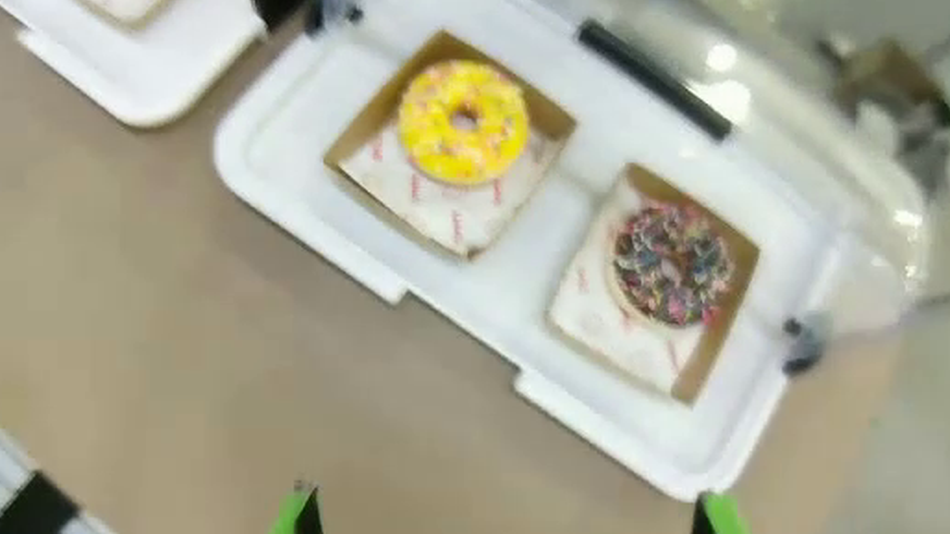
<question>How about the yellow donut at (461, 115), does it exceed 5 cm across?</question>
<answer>Yes</answer>
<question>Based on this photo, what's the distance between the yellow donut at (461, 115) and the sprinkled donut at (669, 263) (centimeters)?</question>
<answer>The 3D distance between the yellow donut at (461, 115) and the sprinkled donut at (669, 263) comes to 18.5 cm.</answer>
